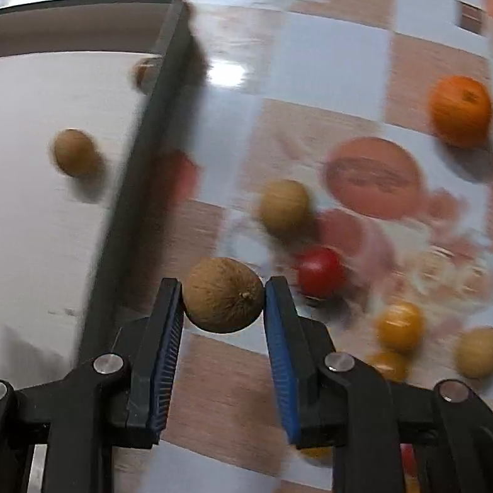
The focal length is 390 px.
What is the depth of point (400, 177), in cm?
17.9
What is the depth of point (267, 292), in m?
0.115
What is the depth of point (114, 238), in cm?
17.5
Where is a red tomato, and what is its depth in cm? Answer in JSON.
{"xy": [319, 264], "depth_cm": 15.9}
